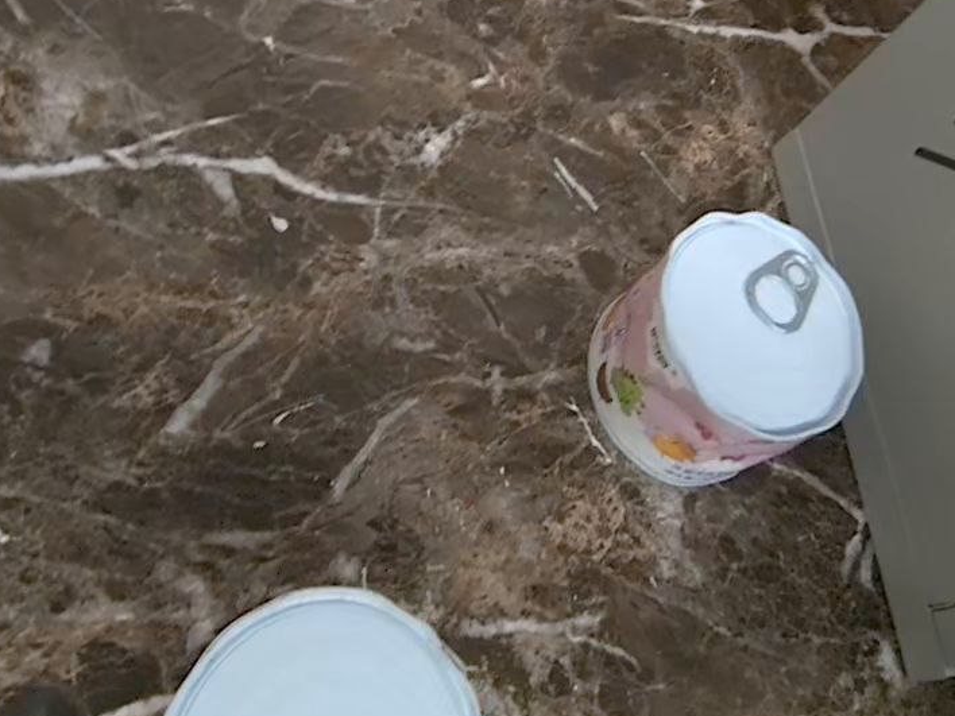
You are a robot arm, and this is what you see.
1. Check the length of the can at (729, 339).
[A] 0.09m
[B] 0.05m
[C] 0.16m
[A]
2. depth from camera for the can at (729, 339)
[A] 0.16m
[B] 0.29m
[B]
